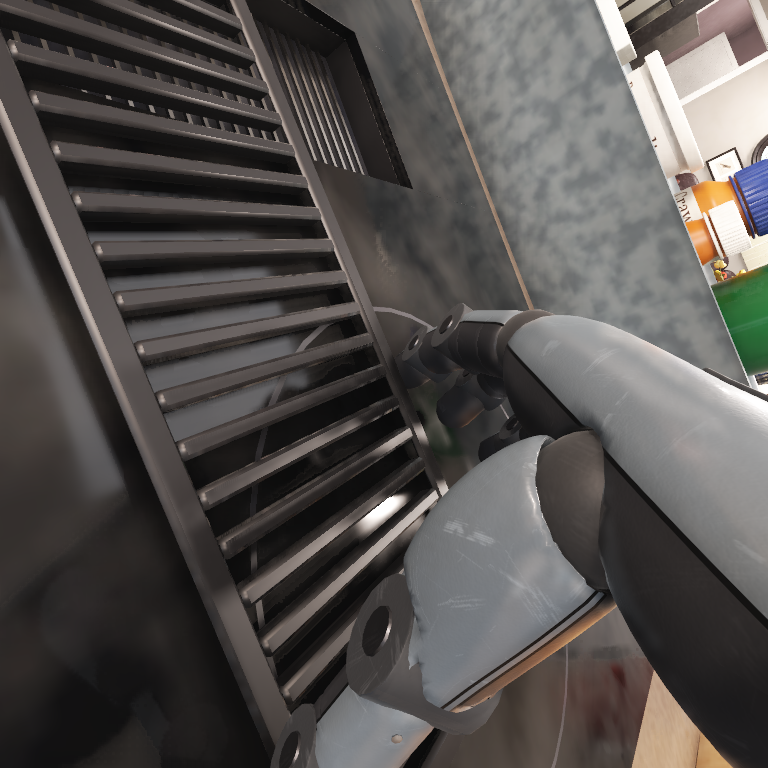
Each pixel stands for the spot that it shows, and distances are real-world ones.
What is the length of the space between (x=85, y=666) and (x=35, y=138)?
11.2cm

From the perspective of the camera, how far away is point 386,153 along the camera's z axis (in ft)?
0.99

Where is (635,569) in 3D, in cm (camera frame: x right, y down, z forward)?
(3.0, 2.2, 6.7)

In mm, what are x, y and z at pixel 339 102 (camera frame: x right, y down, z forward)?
(-25, -156, 309)

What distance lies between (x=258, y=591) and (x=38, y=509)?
5.1 cm

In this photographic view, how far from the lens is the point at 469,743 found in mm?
187

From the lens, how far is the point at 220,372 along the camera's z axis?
153mm

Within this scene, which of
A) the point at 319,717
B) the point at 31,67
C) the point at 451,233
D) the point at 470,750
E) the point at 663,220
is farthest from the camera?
the point at 663,220

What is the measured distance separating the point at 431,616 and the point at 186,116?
0.639ft

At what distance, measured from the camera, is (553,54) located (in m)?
0.38

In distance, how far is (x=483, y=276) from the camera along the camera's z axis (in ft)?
1.10

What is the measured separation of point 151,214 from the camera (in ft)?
0.47

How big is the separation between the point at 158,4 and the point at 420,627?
19.9 centimetres

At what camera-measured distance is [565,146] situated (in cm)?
38.2

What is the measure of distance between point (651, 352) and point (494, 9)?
1.313ft

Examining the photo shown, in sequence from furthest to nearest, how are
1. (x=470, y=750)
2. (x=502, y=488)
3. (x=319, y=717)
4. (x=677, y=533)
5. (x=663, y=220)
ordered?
(x=663, y=220) → (x=470, y=750) → (x=319, y=717) → (x=502, y=488) → (x=677, y=533)

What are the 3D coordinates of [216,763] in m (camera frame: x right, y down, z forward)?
(-0.036, 0.081, 0.119)

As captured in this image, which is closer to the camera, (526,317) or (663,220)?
(526,317)

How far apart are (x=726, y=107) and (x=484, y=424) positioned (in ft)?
24.87

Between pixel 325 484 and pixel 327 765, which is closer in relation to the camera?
pixel 327 765

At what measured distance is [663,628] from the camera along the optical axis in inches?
2.48

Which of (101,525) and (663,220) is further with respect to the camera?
(663,220)

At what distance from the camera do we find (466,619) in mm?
88
